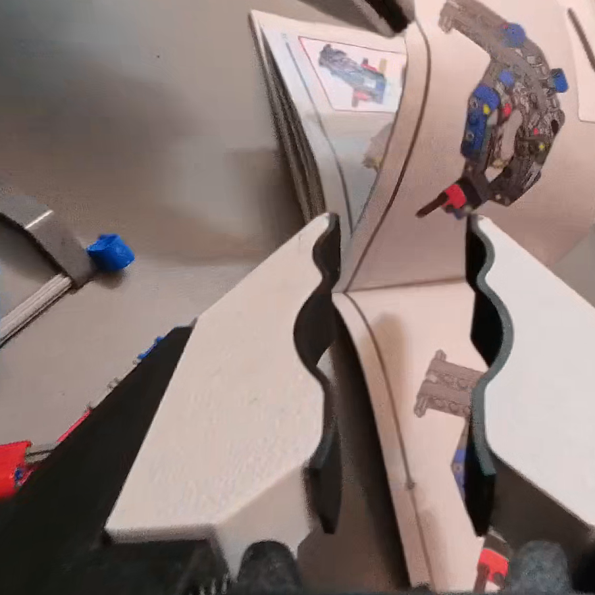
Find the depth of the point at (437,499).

16.8 cm

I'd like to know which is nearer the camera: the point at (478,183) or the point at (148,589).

the point at (148,589)

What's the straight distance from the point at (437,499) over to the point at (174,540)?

12.2 cm

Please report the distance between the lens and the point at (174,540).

6.8 cm

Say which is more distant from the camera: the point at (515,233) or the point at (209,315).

the point at (515,233)

